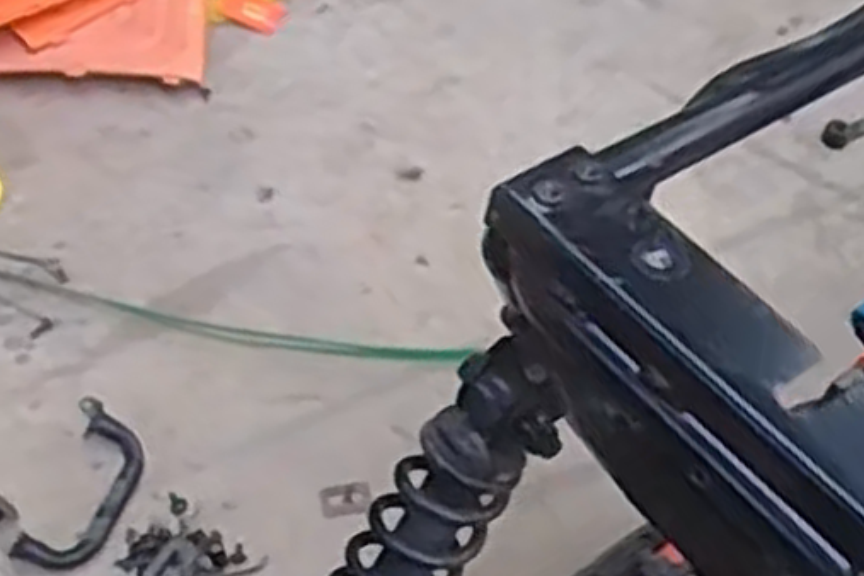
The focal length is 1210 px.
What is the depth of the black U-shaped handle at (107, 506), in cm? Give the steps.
Endpoints: (122, 421), (47, 571)
Physical size ~ 13.9 cm
Size in pixels = sqrt((122 - 47)**2 + (571 - 421)**2) = 168 px
Depth = focal length * physical size / size in pixels = 1210 * 13.9 / 168 = 100.1 cm
